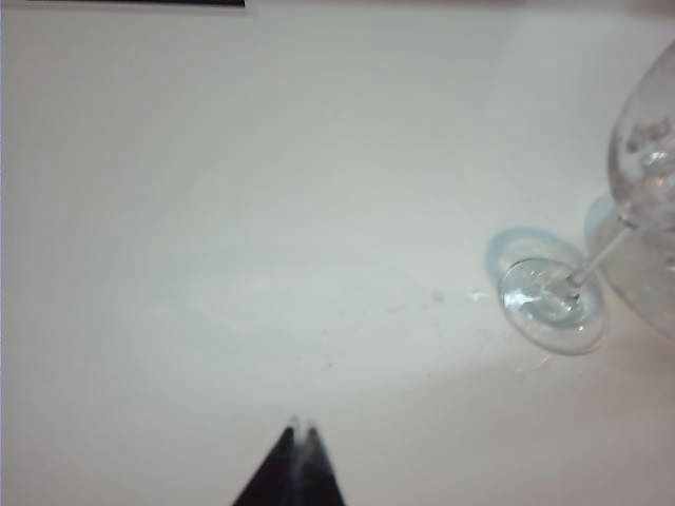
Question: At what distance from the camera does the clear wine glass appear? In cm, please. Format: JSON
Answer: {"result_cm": 31.7}

